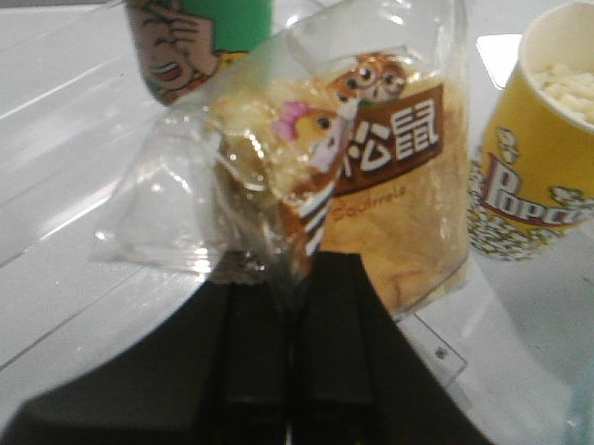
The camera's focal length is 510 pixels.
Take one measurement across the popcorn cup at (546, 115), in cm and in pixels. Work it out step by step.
Actual span ≈ 17.4 cm
Edges: (546, 14), (546, 248)
Span in the image = 248 − 14 = 234 px
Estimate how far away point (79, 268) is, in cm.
40.1
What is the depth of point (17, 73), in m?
0.520
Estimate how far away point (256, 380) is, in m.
0.076
